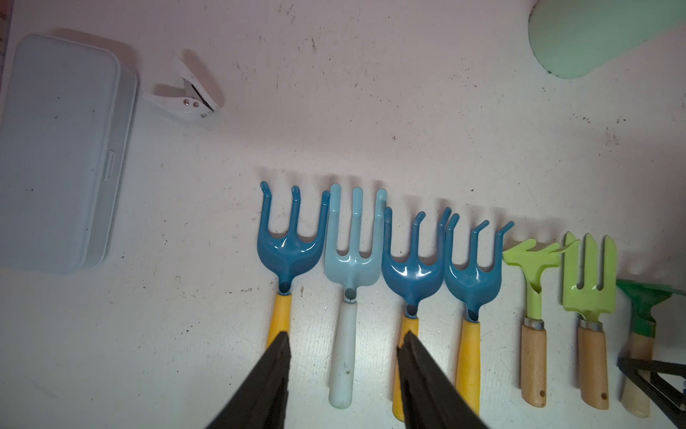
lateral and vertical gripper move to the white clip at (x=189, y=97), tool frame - left: 15.2 cm and up: 7.5 cm
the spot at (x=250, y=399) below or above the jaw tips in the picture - below
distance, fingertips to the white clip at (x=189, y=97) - 25.9 cm
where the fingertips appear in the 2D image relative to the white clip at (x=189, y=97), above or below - below
